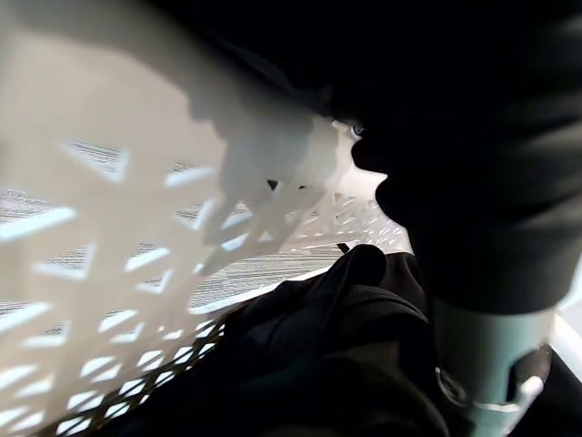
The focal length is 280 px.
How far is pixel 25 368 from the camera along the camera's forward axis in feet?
0.274

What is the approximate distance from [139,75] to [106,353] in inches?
3.78

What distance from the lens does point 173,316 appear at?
11.9cm

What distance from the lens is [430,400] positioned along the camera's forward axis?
9.2 cm

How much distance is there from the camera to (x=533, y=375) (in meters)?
0.072

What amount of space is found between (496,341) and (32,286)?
0.114 m

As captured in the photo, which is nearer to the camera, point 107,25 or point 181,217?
point 107,25

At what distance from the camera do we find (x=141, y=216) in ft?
0.265

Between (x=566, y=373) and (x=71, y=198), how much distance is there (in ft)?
0.693

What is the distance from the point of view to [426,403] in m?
0.092

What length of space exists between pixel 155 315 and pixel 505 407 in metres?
0.117

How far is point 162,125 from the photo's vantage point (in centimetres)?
7.0

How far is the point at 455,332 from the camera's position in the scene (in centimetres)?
7.4

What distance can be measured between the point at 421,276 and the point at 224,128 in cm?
6.9

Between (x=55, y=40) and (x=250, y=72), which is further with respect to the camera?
(x=250, y=72)

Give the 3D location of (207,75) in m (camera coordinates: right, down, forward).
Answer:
(-0.022, -0.039, 0.070)

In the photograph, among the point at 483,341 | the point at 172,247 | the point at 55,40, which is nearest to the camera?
the point at 55,40

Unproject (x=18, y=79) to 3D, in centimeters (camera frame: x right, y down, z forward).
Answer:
(-4.7, -2.7, 4.8)

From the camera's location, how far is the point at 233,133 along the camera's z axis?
8.6 cm

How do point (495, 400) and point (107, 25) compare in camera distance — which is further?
point (495, 400)

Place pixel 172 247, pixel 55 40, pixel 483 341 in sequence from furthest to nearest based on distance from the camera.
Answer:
pixel 172 247 > pixel 483 341 > pixel 55 40

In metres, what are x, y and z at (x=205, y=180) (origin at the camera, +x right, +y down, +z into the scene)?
(-0.028, -0.017, 0.089)
